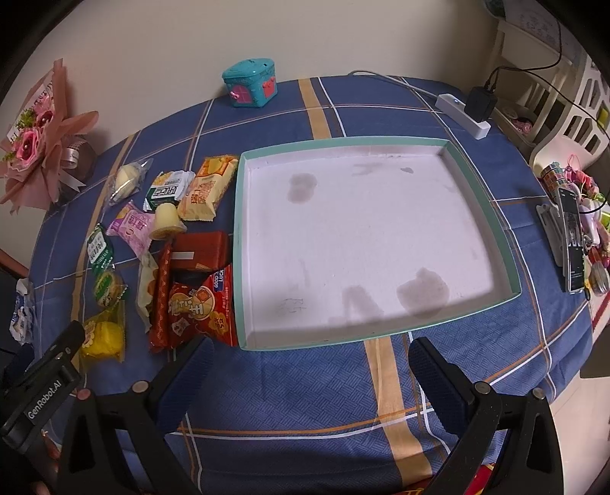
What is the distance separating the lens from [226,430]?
0.564 ft

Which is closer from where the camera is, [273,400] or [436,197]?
[273,400]

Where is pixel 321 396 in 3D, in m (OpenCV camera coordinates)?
(0.010, 0.112, 0.182)

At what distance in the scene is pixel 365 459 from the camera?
0.508 ft

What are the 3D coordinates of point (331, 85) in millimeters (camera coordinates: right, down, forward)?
(43, -366, 364)

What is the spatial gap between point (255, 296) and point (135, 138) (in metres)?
0.51

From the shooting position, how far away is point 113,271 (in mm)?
245

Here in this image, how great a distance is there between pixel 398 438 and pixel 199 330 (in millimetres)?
206

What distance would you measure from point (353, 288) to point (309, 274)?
0.143 ft

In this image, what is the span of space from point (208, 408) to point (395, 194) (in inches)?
12.02

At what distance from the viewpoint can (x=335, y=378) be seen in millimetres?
187

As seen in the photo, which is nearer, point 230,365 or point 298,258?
point 230,365

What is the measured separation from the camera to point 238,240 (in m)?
0.22

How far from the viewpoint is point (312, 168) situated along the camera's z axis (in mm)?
272

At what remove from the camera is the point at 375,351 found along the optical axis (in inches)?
7.60

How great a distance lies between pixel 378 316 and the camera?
8.06 inches

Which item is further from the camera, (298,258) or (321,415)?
(298,258)

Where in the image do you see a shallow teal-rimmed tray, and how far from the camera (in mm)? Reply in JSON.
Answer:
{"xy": [454, 190], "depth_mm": 252}
